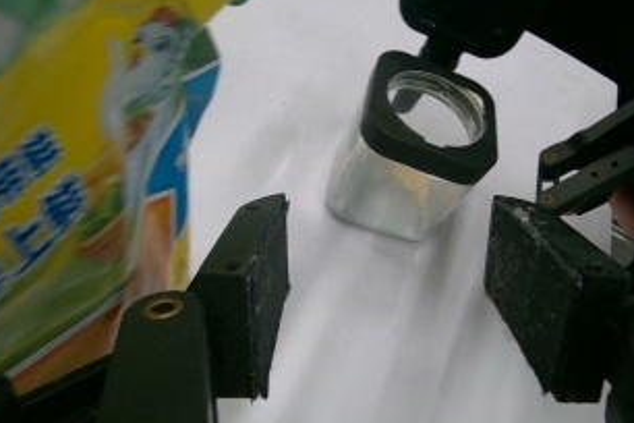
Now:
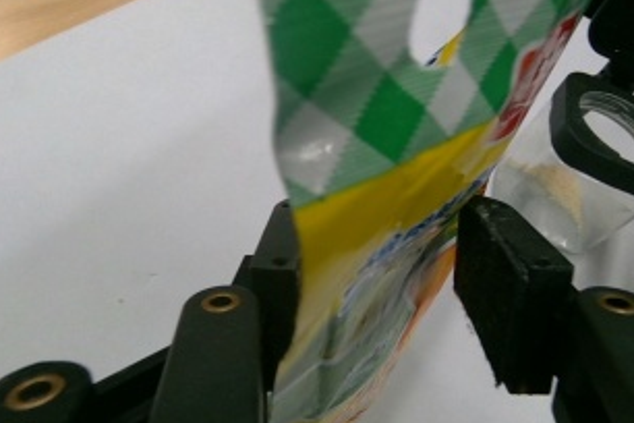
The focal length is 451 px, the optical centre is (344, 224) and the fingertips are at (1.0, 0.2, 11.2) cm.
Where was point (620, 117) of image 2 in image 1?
[443, 96]
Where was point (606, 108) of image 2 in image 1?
[430, 88]
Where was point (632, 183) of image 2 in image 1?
[443, 167]
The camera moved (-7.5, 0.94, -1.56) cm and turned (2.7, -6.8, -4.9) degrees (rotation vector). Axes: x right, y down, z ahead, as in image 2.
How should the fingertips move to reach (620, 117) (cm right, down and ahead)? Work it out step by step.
In image 1: (443, 96)
Lens distortion: small
Without the rotation = (443, 96) rotated by (-2.7, 6.8, 4.9) degrees = (509, 126)
Parallax in x = 509 - 620 = -111 px
Pixels from centre = 509 - 344 = 165 px
Depth = (focal length * move right - pixels from centre * move ahead) / parallax = (451 * (-7.5) - 165 * (-1.56)) / (-111) = (-3382.5 - (-257.4)) / (-111) = -3125.1 / (-111) = 28.2 cm
Right of the camera ≈ 17.5 cm
Down from the camera ≈ -6.7 cm
Offset = (right, down, depth) - fingertips = (17.5, -6.7, 28.2) - (1.0, 0.2, 11.2) = (16.5, -6.9, 17.0) cm
Between the fingers? no
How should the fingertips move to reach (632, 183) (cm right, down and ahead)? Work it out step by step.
In image 1: (443, 167)
Lens distortion: small
Without the rotation = (443, 167) rotated by (-2.7, 6.8, 4.9) degrees = (504, 198)
Parallax in x = 504 - 632 = -128 px
Pixels from centre = 504 - 344 = 160 px
Depth = (focal length * move right - pixels from centre * move ahead) / parallax = (451 * (-7.5) - 160 * (-1.56)) / (-128) = (-3382.5 - (-249.6)) / (-128) = -3132.9 / (-128) = 24.5 cm
Right of the camera ≈ 15.8 cm
Down from the camera ≈ -2.2 cm
Offset = (right, down, depth) - fingertips = (15.8, -2.2, 24.5) - (1.0, 0.2, 11.2) = (14.8, -2.4, 13.3) cm
Between the fingers? no
